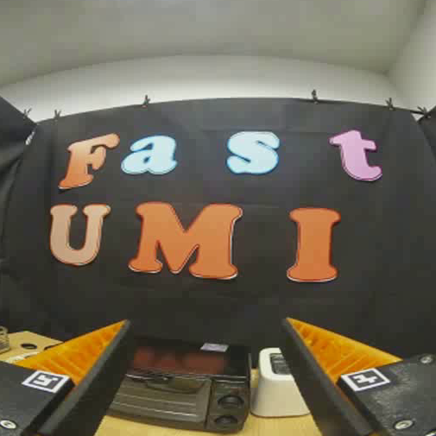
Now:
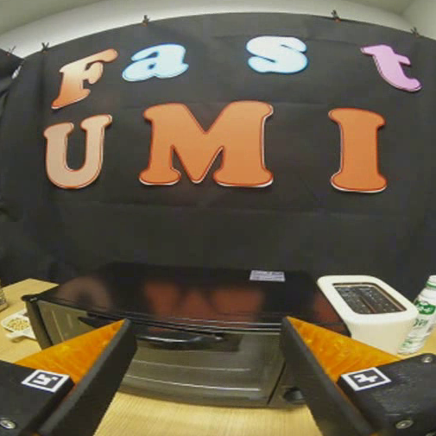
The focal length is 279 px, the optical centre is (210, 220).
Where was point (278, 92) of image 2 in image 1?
[248, 194]
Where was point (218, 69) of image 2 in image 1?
[201, 167]
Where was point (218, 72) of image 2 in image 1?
[201, 170]
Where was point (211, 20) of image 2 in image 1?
[201, 107]
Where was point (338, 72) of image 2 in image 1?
[304, 168]
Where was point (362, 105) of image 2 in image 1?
[321, 203]
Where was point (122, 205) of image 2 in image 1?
[112, 284]
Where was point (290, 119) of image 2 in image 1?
[256, 219]
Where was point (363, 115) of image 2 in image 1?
[321, 213]
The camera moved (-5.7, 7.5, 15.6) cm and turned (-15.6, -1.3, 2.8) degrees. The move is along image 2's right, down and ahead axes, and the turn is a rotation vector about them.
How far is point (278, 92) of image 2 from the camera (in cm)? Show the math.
In image 1: (248, 194)
Lens distortion: too large to triangulate
Depth ≈ 74.7 cm
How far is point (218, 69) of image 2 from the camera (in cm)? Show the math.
In image 1: (201, 167)
Lens distortion: too large to triangulate
Depth ≈ 77.5 cm
